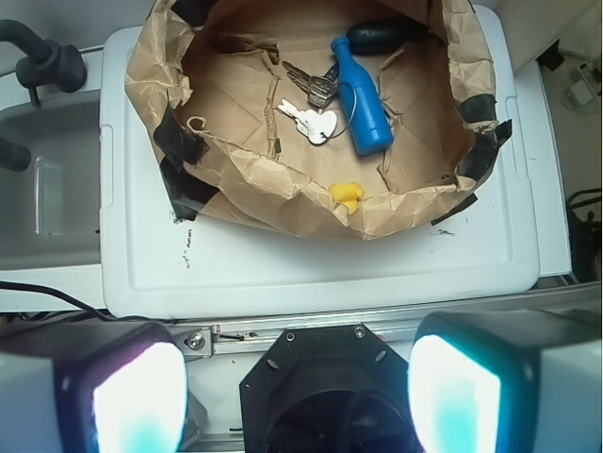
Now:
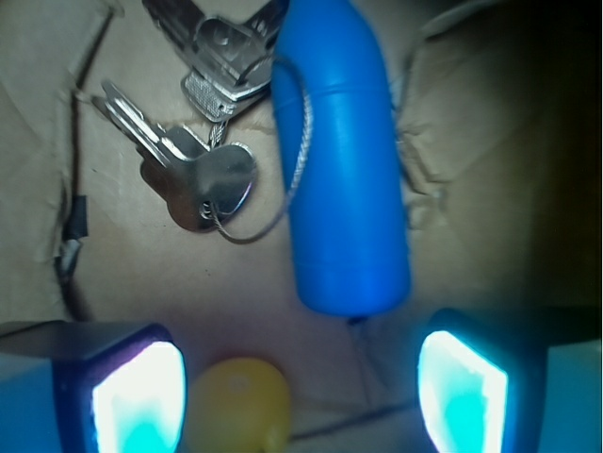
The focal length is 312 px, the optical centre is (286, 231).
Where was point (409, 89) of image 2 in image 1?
[381, 86]
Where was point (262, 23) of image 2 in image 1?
[329, 75]
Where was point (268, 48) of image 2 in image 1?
[333, 82]
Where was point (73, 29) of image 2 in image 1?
[266, 85]
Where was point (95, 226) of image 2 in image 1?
[283, 148]
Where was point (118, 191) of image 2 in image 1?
[290, 135]
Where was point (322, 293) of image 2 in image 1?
[366, 143]
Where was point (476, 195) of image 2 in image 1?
[413, 116]
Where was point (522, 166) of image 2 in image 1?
[427, 103]
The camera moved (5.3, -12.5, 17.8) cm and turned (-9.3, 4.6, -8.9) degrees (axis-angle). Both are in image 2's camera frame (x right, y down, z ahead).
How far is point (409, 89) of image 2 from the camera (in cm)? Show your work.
Same point in image 1: (381, 86)
Lens distortion: small
Without the rotation = (381, 86) rotated by (9.3, -4.6, 8.9) degrees = (388, 40)
Parallax in y = 40 - 89 = -49 px
Pixels from centre = 40 - 231 = -191 px
Depth = (focal length * move down - pixels from centre * move ahead) / parallax = (312 * (-12.5) - (-191) * 17.8) / (-49) = (-3900 - (-3399.8)) / (-49) = -500.2 / (-49) = 10.2 cm
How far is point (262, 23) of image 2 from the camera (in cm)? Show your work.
Same point in image 1: (329, 75)
Lens distortion: too large to triangulate
Estimated depth: about 9.5 cm
